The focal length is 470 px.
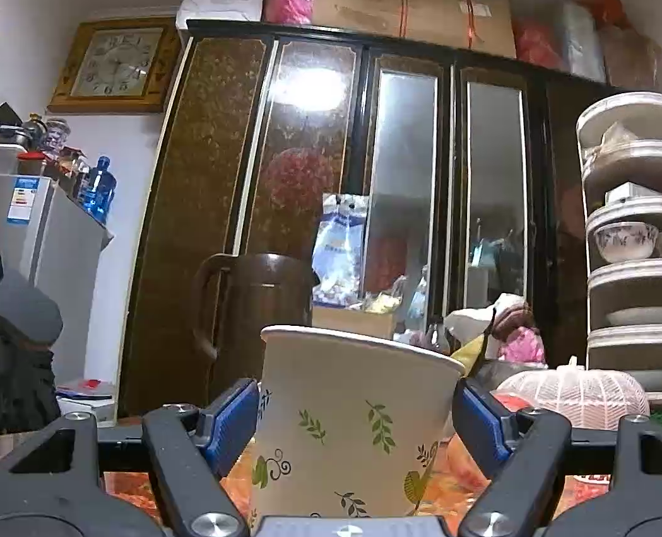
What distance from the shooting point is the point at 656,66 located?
1487 mm

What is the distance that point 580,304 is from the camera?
132.9 centimetres

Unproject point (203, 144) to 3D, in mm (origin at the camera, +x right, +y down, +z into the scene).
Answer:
(-399, -386, 1395)

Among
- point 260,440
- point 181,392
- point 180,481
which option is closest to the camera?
point 180,481

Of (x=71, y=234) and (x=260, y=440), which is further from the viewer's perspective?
(x=71, y=234)

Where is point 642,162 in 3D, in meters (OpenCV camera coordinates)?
(0.481, -0.167, 0.601)

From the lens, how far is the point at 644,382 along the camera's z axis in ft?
1.900

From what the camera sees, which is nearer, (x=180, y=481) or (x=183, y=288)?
(x=180, y=481)

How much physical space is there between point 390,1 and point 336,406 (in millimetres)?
1779

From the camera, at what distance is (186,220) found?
134.4cm

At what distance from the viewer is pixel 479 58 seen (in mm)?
1505

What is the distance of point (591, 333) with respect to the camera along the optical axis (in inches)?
26.12

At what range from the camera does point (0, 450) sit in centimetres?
23.3

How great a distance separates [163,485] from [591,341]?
74.3 centimetres

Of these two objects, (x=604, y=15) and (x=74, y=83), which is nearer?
(x=604, y=15)

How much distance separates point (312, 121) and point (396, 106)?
0.281 meters

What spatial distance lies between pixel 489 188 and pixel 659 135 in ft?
2.625

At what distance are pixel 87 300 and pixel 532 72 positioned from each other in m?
1.924

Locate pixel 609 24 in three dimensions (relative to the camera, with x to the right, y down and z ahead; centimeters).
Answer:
(120.3, -108.3, 159.3)

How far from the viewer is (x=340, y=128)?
1.430m

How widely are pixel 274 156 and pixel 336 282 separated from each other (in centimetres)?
44.4

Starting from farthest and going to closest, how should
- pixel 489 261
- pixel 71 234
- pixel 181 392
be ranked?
pixel 71 234 > pixel 489 261 > pixel 181 392

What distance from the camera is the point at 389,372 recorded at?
11.0 centimetres
